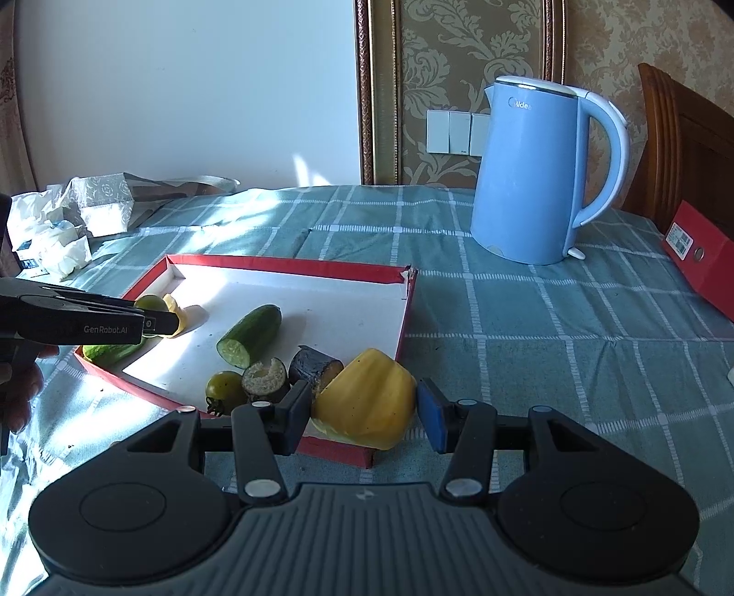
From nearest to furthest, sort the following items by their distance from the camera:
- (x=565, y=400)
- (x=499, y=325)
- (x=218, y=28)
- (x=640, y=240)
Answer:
1. (x=565, y=400)
2. (x=499, y=325)
3. (x=640, y=240)
4. (x=218, y=28)

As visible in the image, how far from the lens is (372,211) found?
534 mm

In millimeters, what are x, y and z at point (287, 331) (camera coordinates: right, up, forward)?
(-72, -24, 319)

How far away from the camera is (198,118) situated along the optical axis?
2.208ft

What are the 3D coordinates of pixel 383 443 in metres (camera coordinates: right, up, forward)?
(0.008, -0.057, 0.134)

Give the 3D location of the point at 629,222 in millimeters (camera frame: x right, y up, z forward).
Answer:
(524, 164, 515)

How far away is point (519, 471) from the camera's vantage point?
7.97 inches

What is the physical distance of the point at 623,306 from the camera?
1.082 ft

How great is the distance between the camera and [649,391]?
0.774 feet

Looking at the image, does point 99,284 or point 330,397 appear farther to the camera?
point 99,284

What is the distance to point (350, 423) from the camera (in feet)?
0.429

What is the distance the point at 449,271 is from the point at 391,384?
277 mm

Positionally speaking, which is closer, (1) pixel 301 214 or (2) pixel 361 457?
(2) pixel 361 457

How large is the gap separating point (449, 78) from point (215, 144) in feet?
1.827

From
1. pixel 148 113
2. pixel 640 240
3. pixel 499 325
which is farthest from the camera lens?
pixel 148 113

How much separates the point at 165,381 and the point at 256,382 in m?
0.114

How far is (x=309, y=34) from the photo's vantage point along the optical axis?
0.530 m

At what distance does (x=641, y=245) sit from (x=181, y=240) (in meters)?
0.777

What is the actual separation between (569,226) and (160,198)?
2.406 feet

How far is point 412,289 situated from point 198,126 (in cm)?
72.1

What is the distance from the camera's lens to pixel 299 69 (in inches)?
23.07

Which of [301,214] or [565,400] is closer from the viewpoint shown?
[565,400]

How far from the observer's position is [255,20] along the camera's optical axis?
0.514 metres
